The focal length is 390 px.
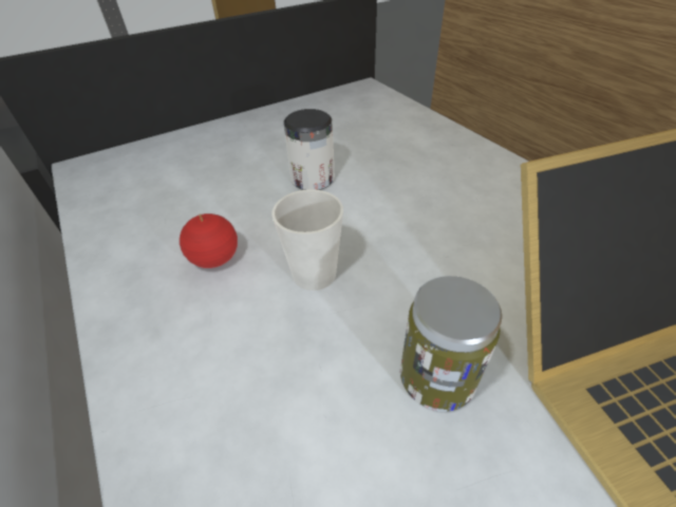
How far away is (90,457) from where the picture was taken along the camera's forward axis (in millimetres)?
496

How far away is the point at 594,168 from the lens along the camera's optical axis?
339mm

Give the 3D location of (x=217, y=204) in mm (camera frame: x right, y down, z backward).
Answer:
(-193, -78, -628)

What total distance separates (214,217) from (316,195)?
0.137 m

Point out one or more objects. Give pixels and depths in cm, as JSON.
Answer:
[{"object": "jar", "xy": [449, 341], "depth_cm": 29.9}, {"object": "can", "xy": [310, 148], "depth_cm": 58.7}, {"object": "cup", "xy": [312, 247], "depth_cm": 42.8}]

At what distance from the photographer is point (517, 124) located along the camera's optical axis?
0.955 meters

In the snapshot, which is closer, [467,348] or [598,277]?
[467,348]

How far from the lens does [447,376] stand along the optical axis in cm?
32.7

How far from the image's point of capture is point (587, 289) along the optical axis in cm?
37.1

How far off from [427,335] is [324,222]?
0.221 m

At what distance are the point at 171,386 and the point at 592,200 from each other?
440 mm

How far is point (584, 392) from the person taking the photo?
0.375 meters

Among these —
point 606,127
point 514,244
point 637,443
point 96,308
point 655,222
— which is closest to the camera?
point 637,443

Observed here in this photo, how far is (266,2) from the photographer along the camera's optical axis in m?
1.455

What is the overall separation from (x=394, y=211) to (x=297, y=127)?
191 millimetres

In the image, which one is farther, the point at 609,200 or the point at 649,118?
the point at 649,118

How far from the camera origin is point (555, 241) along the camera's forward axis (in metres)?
0.347

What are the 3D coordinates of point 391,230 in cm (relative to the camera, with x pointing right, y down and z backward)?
(7.7, -3.3, -56.9)
